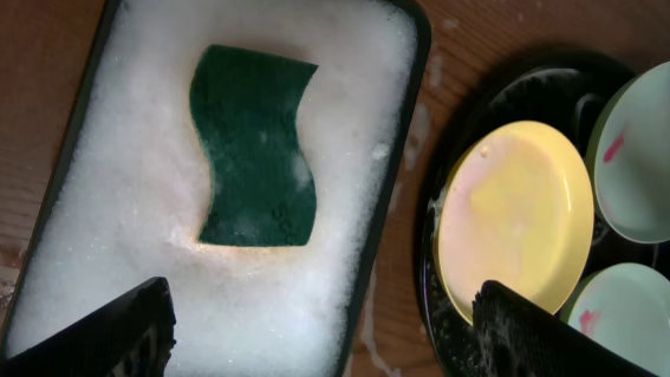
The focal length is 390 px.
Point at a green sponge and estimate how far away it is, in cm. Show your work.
Location: (248, 83)
Opposite edges: (253, 52), (253, 246)
Size in the image = 246 - 52 = 194 px
True size ~ 11.2 cm
Distance = focal length * true size / size in the image = 390 * 11.2 / 194 = 22.5 cm
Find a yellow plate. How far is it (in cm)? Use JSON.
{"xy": [516, 218], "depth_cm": 34.6}
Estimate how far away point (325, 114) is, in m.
0.247
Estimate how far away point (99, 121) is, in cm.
20.0
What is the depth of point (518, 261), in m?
0.349
